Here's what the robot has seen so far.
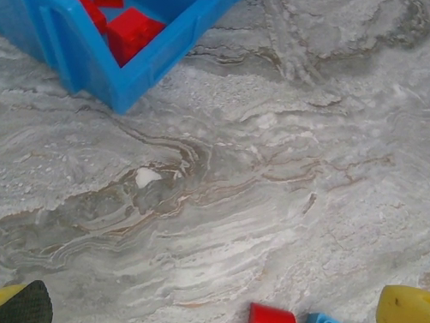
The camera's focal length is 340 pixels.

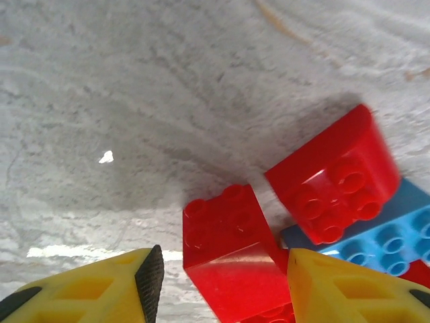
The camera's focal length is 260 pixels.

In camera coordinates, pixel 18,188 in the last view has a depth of 10.0 cm.
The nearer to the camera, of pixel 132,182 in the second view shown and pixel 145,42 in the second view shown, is pixel 145,42 in the second view shown.
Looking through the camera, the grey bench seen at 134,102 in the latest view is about 9.1 cm away.
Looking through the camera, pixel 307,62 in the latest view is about 9.2 cm away.
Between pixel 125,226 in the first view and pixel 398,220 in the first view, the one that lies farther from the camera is pixel 398,220 in the first view.
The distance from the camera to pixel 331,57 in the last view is 9.2 cm.
